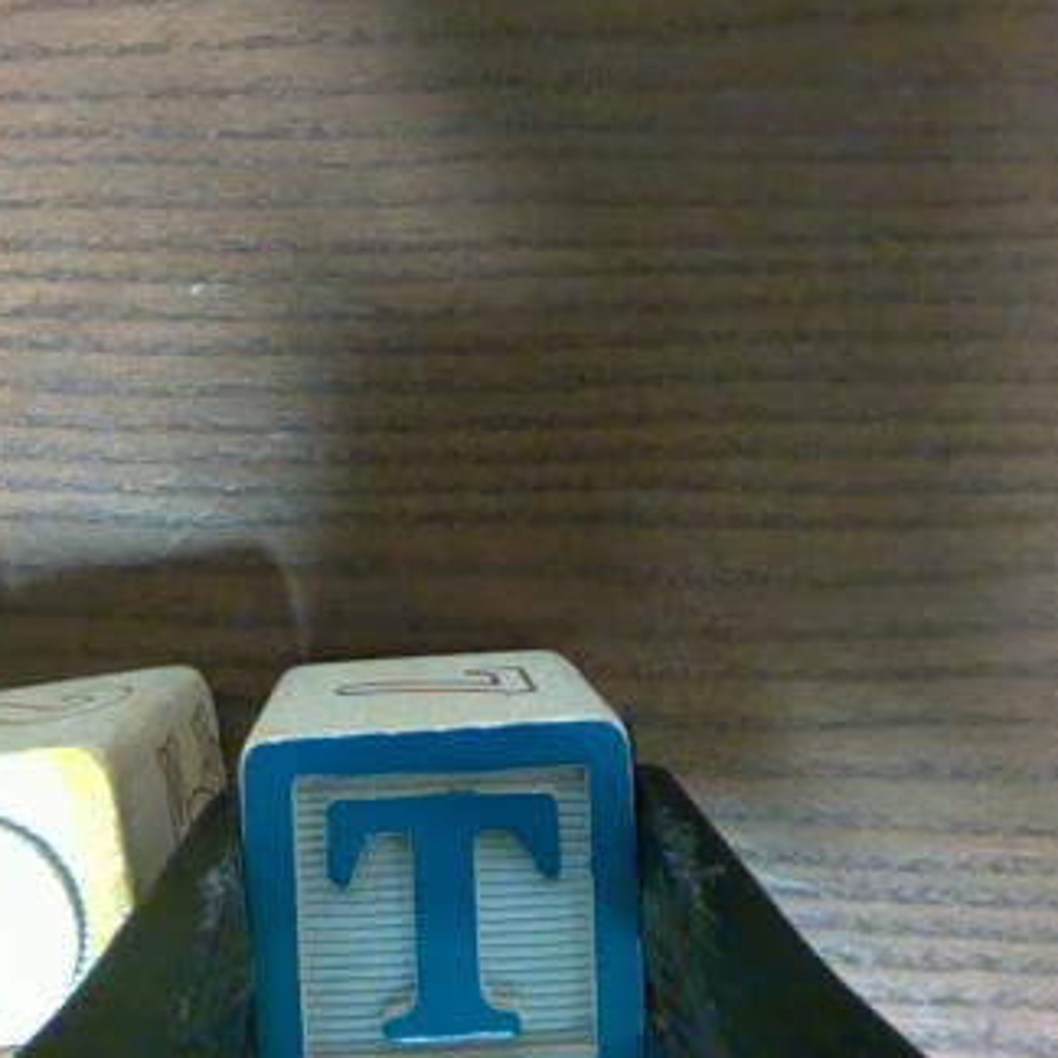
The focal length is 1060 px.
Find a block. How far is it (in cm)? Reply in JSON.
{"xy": [432, 765], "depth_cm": 8.1}
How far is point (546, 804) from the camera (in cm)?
8.1
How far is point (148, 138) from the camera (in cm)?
11.3
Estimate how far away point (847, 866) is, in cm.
11.2
